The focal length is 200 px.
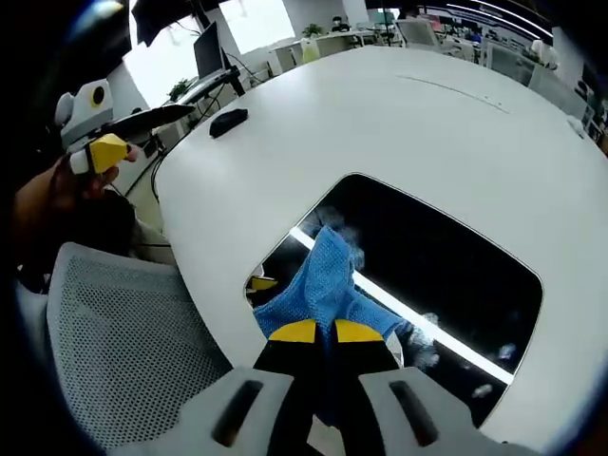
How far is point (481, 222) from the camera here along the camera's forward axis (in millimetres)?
135

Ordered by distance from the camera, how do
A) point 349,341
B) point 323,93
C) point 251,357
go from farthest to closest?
point 323,93
point 251,357
point 349,341

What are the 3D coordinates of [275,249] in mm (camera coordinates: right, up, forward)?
(-34, -17, 177)

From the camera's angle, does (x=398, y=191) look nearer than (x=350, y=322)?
No

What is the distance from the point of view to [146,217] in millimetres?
1897

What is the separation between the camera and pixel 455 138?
0.653 feet

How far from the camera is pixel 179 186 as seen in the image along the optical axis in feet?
1.06

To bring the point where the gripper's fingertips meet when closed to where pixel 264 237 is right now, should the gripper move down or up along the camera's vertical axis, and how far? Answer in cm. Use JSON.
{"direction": "up", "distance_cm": 4.8}

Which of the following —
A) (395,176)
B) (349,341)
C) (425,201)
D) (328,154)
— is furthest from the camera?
(328,154)

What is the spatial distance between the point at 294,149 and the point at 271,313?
0.713 ft

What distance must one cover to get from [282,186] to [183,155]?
38.8 centimetres

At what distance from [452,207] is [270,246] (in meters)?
0.17

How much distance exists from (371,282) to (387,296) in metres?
0.02

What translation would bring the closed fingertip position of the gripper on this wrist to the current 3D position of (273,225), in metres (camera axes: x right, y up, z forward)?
(-0.051, 0.060, 0.067)

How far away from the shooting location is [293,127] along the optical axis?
298mm

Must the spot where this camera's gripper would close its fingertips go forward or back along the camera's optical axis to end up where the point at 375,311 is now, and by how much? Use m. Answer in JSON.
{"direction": "back", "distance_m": 0.025}

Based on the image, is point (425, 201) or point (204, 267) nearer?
point (425, 201)

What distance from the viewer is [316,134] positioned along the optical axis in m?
0.27

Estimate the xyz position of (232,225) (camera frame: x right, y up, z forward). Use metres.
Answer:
(-0.091, 0.005, 0.212)

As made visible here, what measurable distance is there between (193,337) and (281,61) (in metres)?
4.87

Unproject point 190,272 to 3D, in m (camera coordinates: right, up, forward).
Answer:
(-0.143, -0.049, 0.197)

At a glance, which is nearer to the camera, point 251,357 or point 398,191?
point 251,357

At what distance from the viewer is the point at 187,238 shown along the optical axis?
22.8 centimetres

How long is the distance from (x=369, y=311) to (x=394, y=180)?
135mm

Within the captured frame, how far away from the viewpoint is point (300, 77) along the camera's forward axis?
50.9 centimetres

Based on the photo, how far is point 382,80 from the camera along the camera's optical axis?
35.5 centimetres

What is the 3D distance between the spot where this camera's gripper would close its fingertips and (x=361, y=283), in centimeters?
3.1
